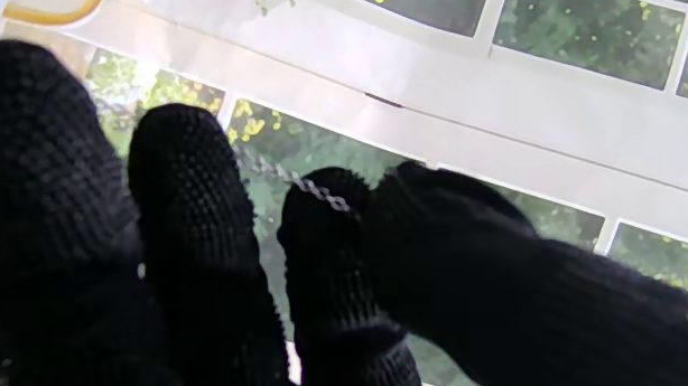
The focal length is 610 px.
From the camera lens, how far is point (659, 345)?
0.218ft

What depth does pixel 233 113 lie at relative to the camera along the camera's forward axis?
0.622 meters

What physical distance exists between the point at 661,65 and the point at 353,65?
1.019 ft

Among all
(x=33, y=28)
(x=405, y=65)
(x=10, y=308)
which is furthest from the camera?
(x=405, y=65)

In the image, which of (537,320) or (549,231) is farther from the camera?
(549,231)

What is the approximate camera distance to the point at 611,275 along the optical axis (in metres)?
0.074

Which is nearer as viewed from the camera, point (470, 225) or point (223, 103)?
point (470, 225)

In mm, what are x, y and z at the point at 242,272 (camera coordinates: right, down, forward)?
(-17, 13, 99)

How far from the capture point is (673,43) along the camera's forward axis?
701 mm

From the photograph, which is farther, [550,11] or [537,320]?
[550,11]

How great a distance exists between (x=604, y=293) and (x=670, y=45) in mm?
714

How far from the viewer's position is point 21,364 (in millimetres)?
65

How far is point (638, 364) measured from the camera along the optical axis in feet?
0.216

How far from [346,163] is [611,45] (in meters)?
0.296

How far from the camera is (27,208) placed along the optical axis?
6.3cm

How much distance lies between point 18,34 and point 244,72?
0.222 m

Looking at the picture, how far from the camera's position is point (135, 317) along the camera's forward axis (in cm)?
7.0

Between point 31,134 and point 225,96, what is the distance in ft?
1.864

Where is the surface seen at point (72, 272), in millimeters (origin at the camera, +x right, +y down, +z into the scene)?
(-31, 9, 66)

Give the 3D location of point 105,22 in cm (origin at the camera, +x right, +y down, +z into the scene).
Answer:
(-23.2, -16.7, 57.6)

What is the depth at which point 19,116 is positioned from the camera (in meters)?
0.065

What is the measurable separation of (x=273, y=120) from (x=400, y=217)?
0.562 m

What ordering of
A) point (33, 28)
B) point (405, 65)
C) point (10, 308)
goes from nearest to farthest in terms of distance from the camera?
1. point (10, 308)
2. point (33, 28)
3. point (405, 65)
